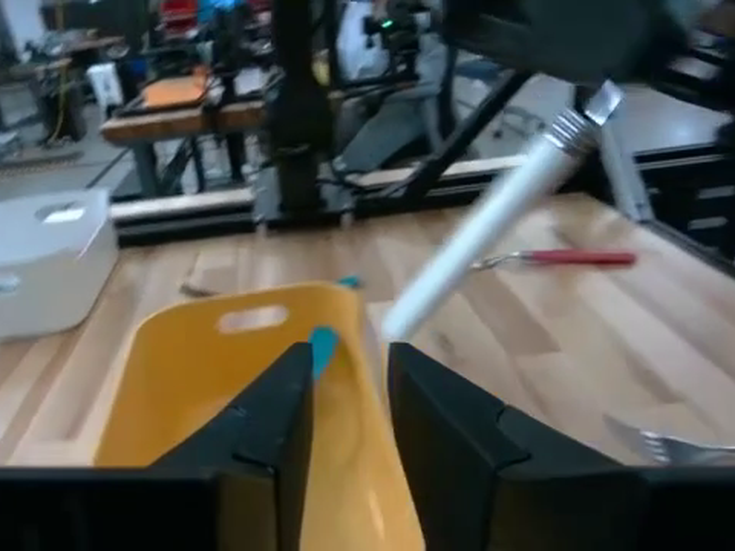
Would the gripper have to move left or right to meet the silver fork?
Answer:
Right.
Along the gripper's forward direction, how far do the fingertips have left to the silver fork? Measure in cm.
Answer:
13.7cm.
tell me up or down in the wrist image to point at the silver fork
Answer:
Down.
